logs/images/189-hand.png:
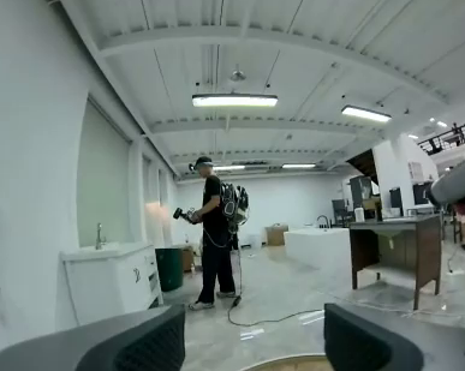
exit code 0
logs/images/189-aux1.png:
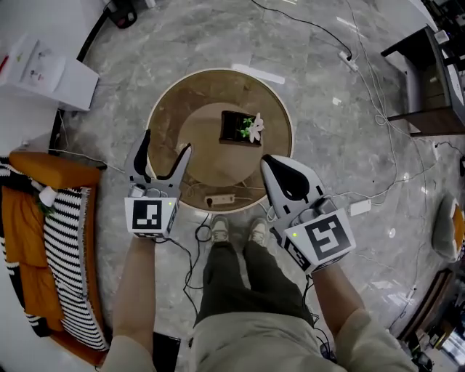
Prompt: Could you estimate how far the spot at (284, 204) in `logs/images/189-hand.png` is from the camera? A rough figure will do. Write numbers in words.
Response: seventeen feet

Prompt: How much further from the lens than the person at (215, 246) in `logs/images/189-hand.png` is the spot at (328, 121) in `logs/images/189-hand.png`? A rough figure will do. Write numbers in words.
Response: seven feet

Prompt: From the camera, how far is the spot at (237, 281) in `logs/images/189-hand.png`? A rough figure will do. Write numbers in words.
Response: nine feet

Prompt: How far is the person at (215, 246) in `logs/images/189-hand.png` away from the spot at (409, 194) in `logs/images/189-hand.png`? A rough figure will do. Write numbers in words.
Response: sixteen feet

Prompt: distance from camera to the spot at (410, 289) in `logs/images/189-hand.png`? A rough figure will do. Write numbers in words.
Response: four feet

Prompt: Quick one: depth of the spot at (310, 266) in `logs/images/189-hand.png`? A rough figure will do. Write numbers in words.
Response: nine feet

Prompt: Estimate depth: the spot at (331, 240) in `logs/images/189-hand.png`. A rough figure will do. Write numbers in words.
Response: eight feet

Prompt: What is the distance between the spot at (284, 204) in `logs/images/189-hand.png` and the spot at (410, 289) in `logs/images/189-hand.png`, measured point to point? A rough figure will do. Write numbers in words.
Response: thirteen feet

